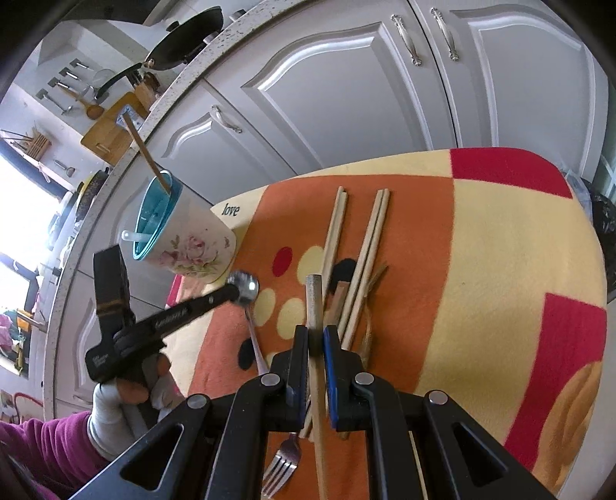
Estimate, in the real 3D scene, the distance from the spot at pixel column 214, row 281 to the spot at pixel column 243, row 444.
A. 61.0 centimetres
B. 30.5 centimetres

B

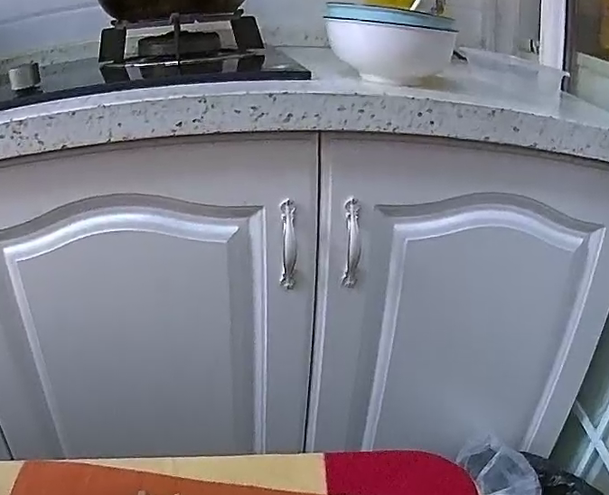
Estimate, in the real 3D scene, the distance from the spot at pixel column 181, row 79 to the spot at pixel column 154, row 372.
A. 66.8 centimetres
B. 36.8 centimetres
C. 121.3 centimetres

B

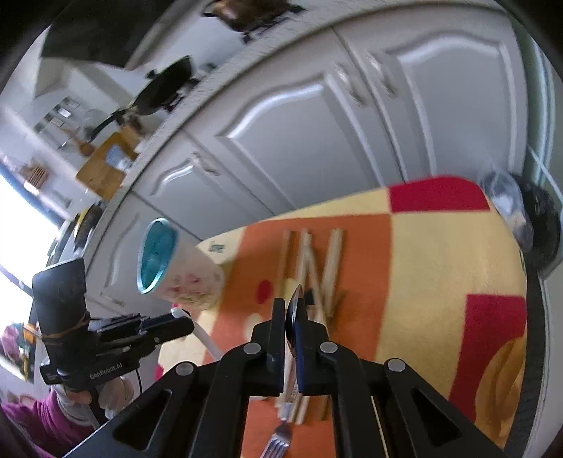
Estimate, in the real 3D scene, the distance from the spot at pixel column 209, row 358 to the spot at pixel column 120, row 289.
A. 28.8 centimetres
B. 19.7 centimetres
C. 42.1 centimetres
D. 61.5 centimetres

D

